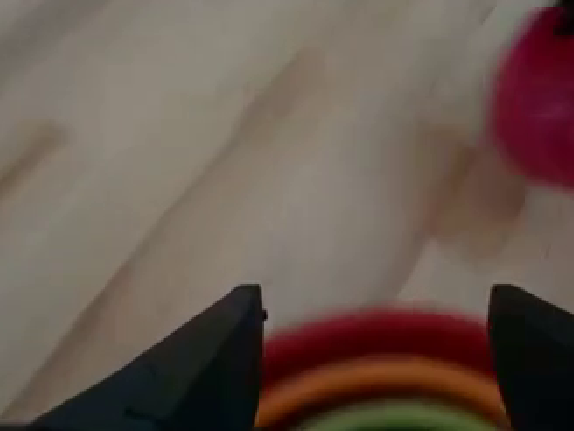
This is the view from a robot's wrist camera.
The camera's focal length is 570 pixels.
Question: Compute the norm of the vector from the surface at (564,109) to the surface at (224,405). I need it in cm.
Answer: 30.7 cm

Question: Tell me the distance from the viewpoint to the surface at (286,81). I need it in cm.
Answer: 37.0 cm

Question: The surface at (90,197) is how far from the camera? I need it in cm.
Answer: 32.0 cm

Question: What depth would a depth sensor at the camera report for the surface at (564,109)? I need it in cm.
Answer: 32.0 cm

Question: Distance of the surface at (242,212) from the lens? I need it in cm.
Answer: 33.6 cm

